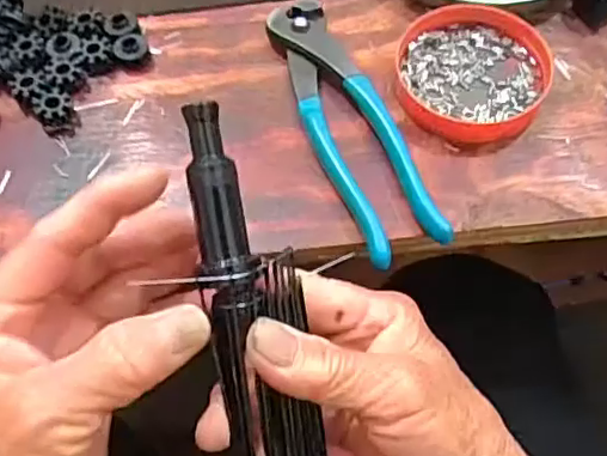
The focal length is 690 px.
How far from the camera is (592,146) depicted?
1.143ft

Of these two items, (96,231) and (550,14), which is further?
(550,14)

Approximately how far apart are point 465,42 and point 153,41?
0.574 feet

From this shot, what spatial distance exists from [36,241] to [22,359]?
0.128 ft

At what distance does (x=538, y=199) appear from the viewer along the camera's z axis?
1.091ft

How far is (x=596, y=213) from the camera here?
0.334 metres

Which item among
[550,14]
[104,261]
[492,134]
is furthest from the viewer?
[550,14]

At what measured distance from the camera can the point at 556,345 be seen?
45.10 inches

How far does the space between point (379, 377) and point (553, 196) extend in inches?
5.74

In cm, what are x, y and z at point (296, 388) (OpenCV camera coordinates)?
(-0.2, 5.7, 24.7)

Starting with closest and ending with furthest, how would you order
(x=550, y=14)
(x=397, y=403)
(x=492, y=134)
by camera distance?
(x=397, y=403) < (x=492, y=134) < (x=550, y=14)

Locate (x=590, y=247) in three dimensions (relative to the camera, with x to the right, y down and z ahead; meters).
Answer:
(0.485, 0.032, 1.145)

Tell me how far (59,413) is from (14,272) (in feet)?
0.175

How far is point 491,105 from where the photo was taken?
35.8cm

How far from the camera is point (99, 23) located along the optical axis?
0.390 m

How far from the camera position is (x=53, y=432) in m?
0.211

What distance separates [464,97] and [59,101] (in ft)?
0.698

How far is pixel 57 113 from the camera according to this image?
363mm

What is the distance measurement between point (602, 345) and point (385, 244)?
935 millimetres

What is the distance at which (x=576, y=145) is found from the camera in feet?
1.144

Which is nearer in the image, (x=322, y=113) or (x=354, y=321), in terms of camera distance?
(x=354, y=321)

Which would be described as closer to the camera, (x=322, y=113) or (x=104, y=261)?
(x=104, y=261)

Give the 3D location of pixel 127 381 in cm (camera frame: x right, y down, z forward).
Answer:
(-5.6, 4.9, 22.3)
